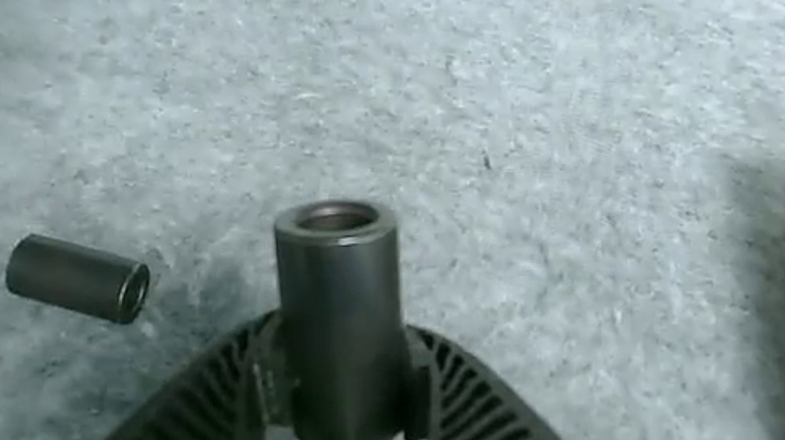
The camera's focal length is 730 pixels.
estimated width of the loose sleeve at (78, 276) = 1.7 centimeters
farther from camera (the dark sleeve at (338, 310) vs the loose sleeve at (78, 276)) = the loose sleeve
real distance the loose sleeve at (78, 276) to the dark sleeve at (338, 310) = 11.6 centimeters
